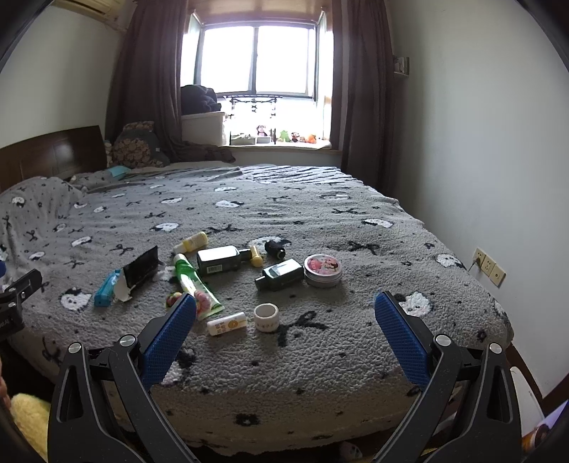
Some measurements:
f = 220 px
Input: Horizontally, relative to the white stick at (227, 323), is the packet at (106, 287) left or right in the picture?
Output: left
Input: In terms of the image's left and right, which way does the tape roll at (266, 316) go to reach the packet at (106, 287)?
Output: left
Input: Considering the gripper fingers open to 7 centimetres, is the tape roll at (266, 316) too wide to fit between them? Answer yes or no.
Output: no
